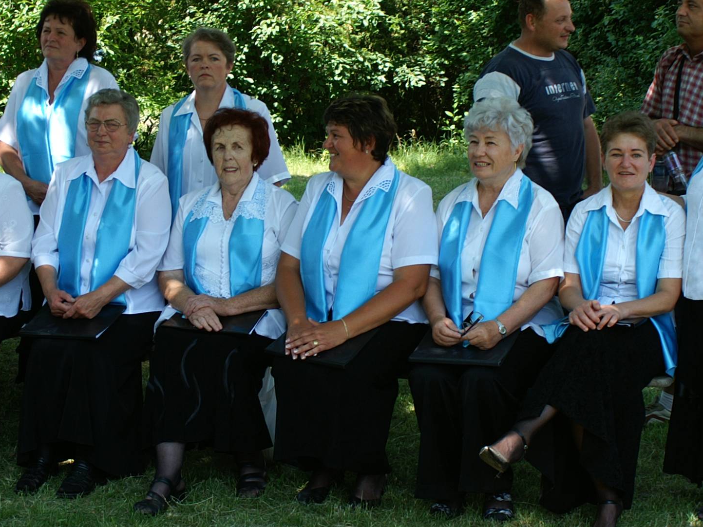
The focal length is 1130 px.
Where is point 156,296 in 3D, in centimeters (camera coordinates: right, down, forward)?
(-86, 15, 495)

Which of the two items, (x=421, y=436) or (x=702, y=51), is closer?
(x=421, y=436)

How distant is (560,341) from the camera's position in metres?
4.31

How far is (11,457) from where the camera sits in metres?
4.96

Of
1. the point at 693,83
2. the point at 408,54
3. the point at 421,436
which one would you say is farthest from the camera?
the point at 408,54

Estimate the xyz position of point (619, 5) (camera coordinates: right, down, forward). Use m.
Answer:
(3.22, -3.12, 13.82)

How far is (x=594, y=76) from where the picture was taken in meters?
14.6

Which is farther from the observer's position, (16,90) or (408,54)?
(408,54)

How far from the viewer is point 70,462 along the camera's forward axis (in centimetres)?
485

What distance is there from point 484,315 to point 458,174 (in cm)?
1011

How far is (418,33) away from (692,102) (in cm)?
1407

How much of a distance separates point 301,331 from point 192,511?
810mm

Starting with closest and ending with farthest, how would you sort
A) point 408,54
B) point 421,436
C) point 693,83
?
1. point 421,436
2. point 693,83
3. point 408,54

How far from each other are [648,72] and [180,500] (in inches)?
418

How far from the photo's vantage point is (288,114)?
1809cm

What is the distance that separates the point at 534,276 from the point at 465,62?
14110 mm

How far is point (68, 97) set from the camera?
5458 mm

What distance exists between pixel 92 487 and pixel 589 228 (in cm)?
223

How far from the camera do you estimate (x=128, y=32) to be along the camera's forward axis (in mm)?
16763

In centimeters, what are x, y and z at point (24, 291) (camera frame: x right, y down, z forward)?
(-151, 13, 514)

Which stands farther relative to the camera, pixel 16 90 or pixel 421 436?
pixel 16 90

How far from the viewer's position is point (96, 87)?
5.45 metres

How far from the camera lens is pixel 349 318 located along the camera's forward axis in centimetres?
445
